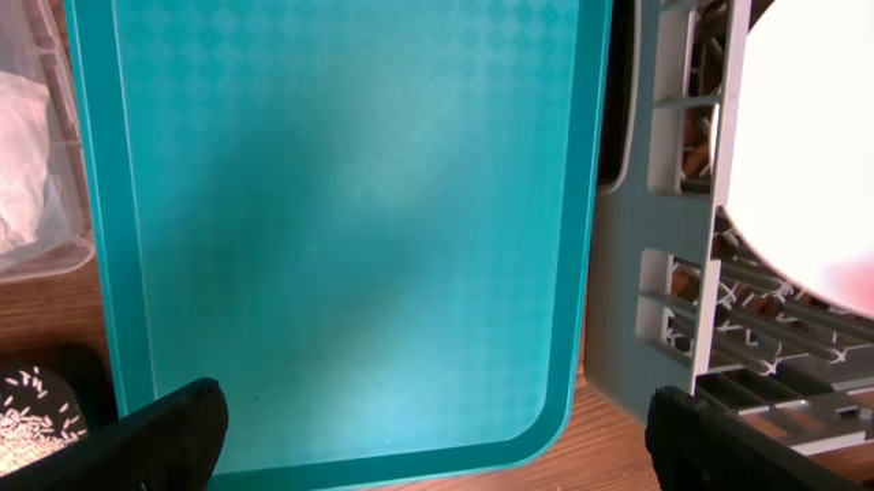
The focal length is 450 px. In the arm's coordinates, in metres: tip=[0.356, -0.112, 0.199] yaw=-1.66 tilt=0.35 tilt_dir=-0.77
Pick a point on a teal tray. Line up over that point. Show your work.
Teal tray: pixel (342, 143)
Going straight down, the gripper lands at: (368, 240)
Offset right in the image ≈ -0.015 m
Offset up in the image ≈ 0.063 m
Image right, in the arm's axes = (cos(yaw), sin(yaw)) = (cos(-1.66), sin(-1.66)) = (-0.089, -0.996)
Image up, in the arm's axes = (-sin(yaw), cos(yaw)) = (0.996, -0.089)
Move = offset right * image right + offset up * image up = -0.015 * (-0.089, -0.996) + 0.063 * (0.996, -0.089) = (0.064, 0.009) m
Target = tip + move = (0.356, -0.112) + (0.064, 0.009) = (0.420, -0.103) m
Distance to move = sqrt(0.064^2 + 0.009^2) = 0.065 m
Lined up to begin with (within 0.02 m)? 0.065 >= 0.02, so no
